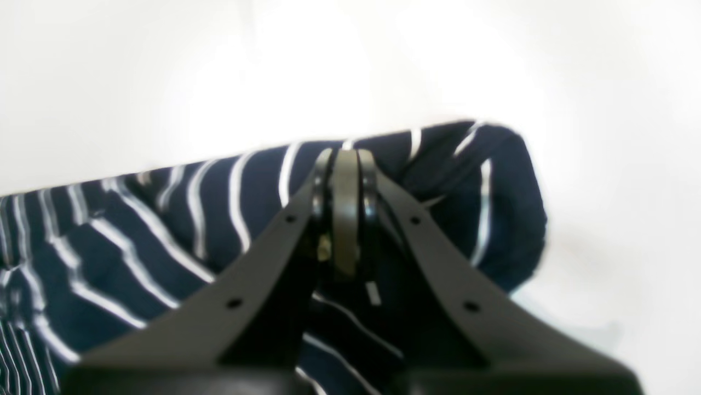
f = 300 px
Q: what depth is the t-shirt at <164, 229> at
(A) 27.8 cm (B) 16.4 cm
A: B
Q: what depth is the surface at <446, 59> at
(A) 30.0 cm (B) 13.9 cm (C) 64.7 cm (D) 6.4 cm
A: B
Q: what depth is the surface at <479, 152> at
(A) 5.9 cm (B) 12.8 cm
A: B
